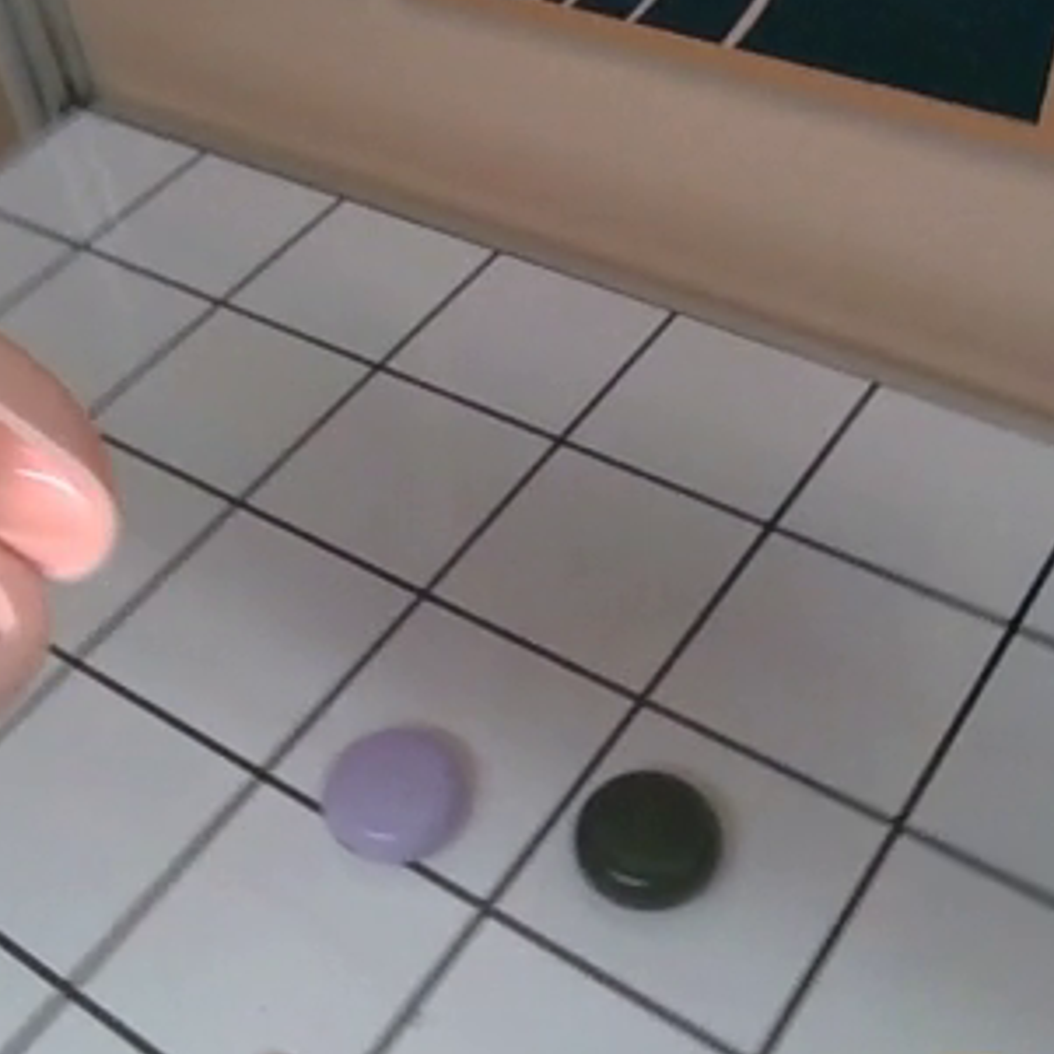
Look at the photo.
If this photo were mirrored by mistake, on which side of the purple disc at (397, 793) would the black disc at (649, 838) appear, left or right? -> left
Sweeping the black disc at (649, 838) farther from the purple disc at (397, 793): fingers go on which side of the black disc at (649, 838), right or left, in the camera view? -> left
